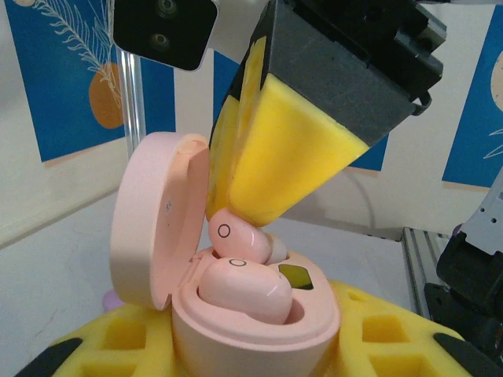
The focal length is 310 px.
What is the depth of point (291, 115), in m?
0.081
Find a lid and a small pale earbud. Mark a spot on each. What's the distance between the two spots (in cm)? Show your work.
Lid: pixel (138, 265), depth ~ 6.1 cm
Small pale earbud: pixel (236, 284), depth ~ 6.7 cm
Difference in the image plane ~ 2.0 cm
Depth difference = 6.7 - 6.1 = 0.6 cm
Straight-line distance = sqrt(difference in the image plane**2 + depth difference**2) = sqrt(2.0**2 + 0.6**2) = 2.1 cm
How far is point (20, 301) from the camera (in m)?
0.447
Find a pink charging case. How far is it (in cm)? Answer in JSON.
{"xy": [165, 170], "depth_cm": 6.5}
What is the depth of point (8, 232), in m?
0.587
